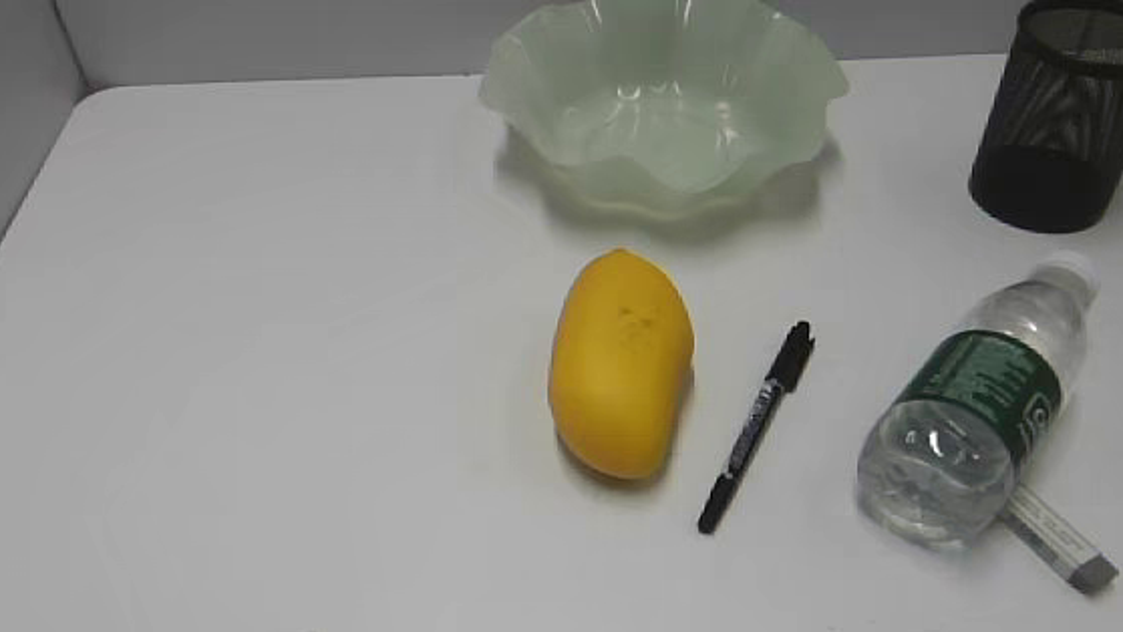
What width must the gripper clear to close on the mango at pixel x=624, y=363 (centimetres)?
Roughly 6.6 cm
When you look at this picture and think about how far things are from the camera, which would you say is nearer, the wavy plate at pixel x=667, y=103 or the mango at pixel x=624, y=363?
The mango
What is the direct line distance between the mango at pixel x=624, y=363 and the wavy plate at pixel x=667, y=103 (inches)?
Roughly 11.8 in
